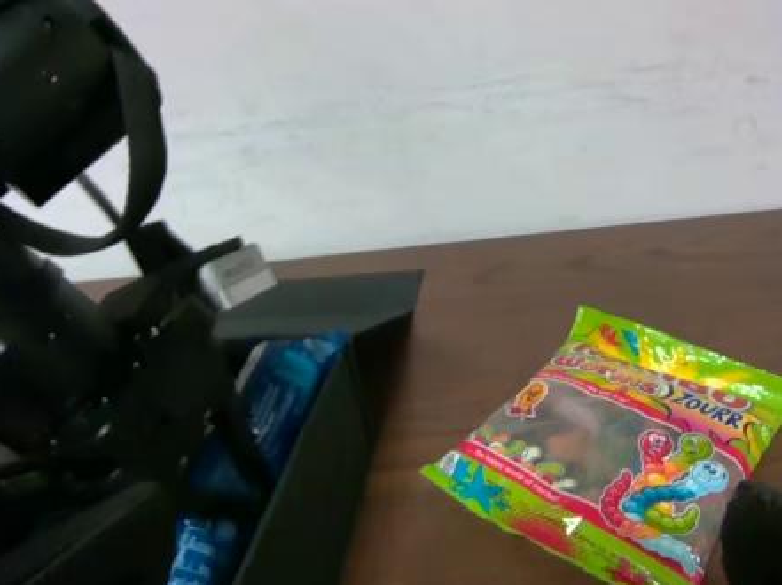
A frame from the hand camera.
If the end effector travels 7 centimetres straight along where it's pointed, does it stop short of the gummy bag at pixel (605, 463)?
yes
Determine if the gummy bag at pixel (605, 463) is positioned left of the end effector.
no
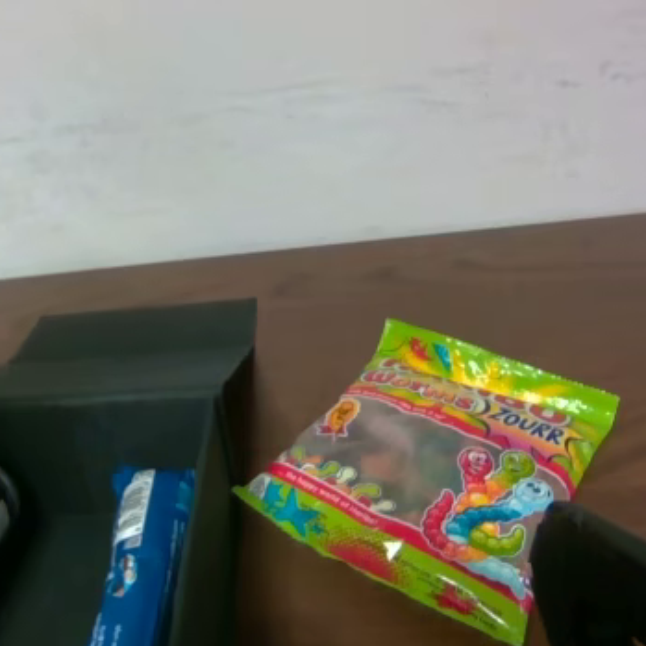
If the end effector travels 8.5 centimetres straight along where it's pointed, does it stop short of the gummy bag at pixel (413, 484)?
yes
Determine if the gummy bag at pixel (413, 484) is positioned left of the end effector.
no
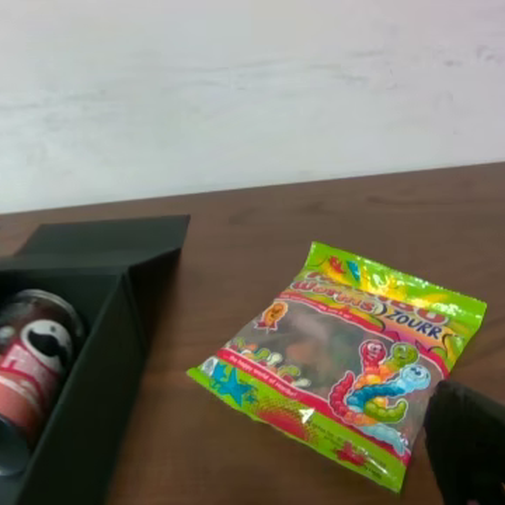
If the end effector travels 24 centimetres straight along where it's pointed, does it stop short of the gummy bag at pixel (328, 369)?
no
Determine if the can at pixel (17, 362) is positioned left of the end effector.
yes
